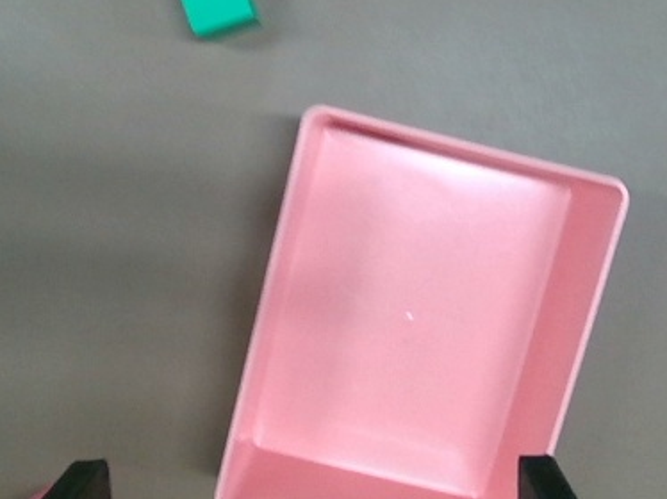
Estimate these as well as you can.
gripper approach distance the pink tray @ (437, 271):
0.435 meters.
L/R of the pink tray w.r.t. gripper:
Right.
